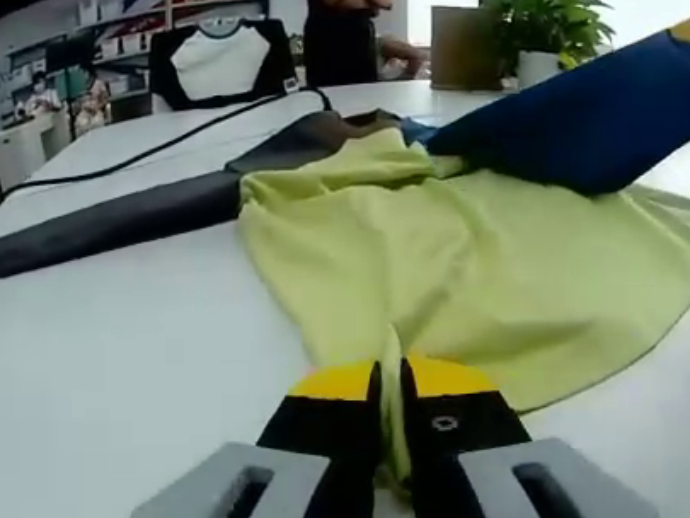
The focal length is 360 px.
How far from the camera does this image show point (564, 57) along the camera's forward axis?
66.6 centimetres

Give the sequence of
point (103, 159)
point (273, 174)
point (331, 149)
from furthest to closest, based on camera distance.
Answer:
point (103, 159) > point (331, 149) > point (273, 174)

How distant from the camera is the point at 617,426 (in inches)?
3.49

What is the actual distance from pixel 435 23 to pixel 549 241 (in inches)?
35.72

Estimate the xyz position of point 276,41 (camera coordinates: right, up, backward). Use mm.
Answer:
(-241, 675, -978)

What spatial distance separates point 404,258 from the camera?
17.6 cm

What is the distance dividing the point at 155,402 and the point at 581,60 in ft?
3.450

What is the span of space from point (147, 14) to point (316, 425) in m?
5.384

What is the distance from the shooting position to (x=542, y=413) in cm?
10.3

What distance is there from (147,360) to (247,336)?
0.049 m

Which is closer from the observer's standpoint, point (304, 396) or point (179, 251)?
point (304, 396)

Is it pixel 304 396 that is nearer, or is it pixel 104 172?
pixel 304 396

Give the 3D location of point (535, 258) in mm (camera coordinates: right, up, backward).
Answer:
(95, -2, -163)

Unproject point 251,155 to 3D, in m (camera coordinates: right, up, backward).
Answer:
(-0.100, 0.104, -0.356)

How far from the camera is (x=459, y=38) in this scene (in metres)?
0.815

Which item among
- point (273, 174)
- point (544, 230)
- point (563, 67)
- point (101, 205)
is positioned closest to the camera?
point (544, 230)

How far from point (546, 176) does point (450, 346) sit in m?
0.192

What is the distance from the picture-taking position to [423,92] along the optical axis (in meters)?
0.838

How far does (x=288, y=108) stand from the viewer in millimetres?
694

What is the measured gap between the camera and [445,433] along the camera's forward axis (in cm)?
7.5

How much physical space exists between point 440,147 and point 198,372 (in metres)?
0.269

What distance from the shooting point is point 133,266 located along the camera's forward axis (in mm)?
202

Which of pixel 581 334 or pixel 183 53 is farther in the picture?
pixel 183 53
